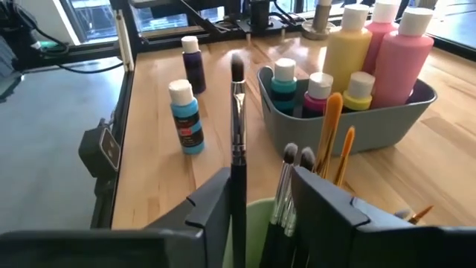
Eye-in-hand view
If the items were numbered upward starting from the bottom of the picture, which of the yellow bottle near (347,45) or the black-handled brush near (237,118) gets the smaller number?
A: the black-handled brush B: the yellow bottle
A
Which half of the photo would you search to find the yellow bottle near (347,45), right or left?
A: left B: right
B
Which side of the gripper, right or left, faces away from the yellow bottle near (347,45) in the camera image?
A: right B: left
B
If the gripper traveled in a straight line from the camera to each object, which trip would be longer, the yellow bottle near (347,45) or the black-handled brush near (237,118)?
A: the yellow bottle B: the black-handled brush
A
